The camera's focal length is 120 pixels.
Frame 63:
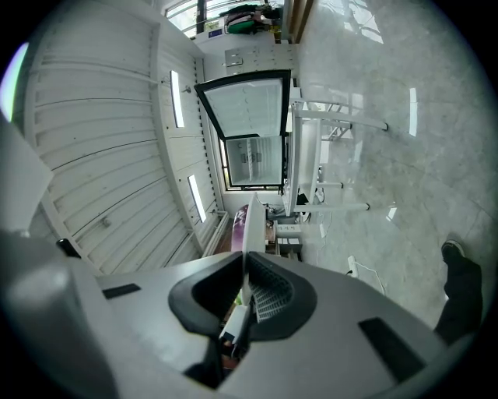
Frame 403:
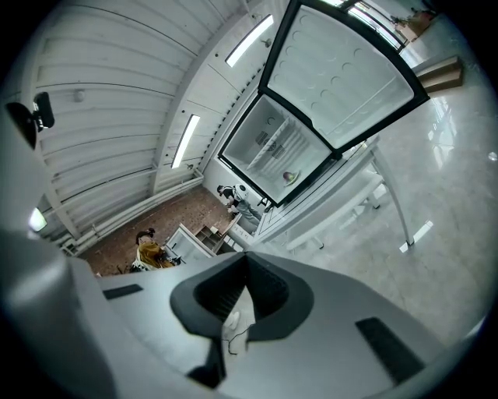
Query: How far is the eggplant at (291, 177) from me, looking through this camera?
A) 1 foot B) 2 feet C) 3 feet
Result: B
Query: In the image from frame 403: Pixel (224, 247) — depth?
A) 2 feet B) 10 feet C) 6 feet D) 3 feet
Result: B
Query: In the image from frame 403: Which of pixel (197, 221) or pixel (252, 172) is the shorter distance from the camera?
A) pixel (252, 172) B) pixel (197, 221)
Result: A
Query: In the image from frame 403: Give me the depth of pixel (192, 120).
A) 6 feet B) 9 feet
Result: A
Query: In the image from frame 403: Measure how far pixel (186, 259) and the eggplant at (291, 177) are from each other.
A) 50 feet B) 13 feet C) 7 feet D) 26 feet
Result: C
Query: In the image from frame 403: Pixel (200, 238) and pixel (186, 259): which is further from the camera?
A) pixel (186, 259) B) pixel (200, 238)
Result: B
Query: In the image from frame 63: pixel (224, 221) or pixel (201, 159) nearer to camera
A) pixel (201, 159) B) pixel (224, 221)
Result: A
